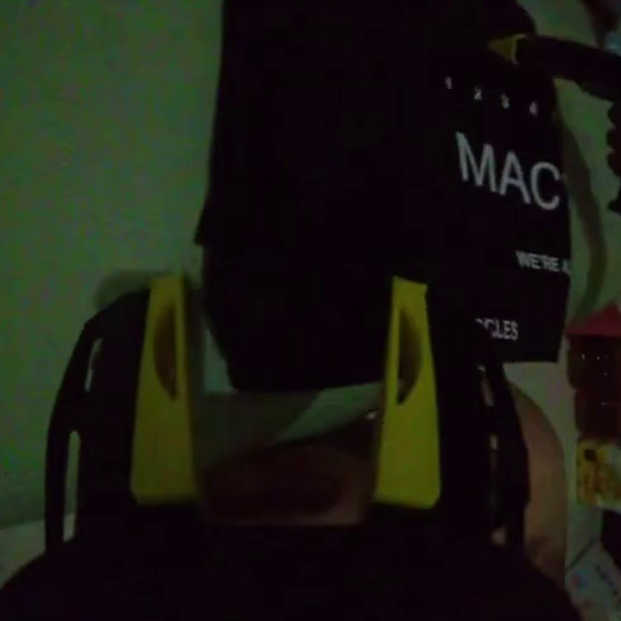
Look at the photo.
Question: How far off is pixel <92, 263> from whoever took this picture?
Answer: 21.0 centimeters

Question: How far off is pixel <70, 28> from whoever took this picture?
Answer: 18.3 centimeters

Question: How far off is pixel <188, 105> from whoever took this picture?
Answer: 22.9 centimeters

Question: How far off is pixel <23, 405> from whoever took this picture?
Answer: 19.6 centimeters

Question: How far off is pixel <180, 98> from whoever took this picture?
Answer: 22.7 centimeters

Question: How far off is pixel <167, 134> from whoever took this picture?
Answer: 22.5 centimeters

